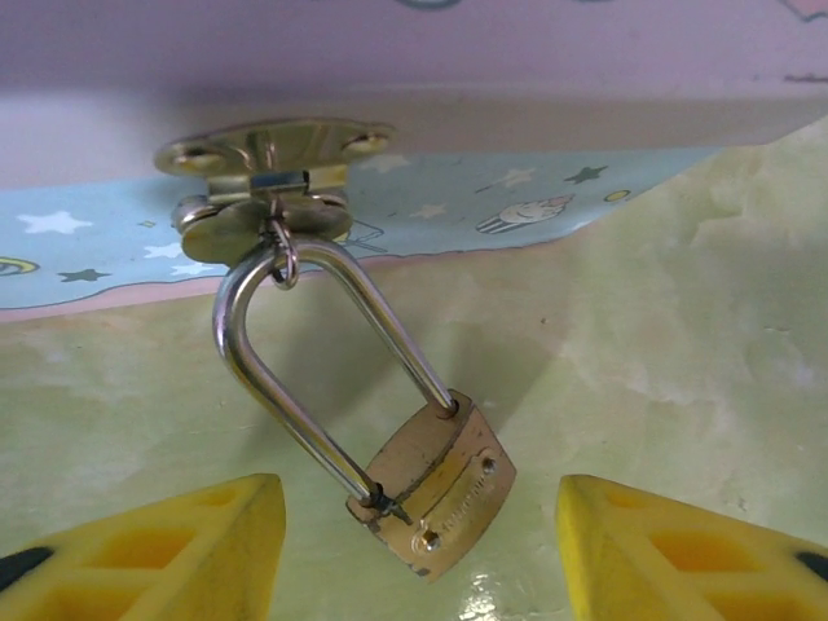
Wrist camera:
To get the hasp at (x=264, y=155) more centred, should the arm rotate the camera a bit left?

yes

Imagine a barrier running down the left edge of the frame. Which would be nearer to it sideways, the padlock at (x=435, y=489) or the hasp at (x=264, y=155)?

the hasp

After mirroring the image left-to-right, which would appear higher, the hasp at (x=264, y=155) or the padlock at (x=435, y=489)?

the hasp

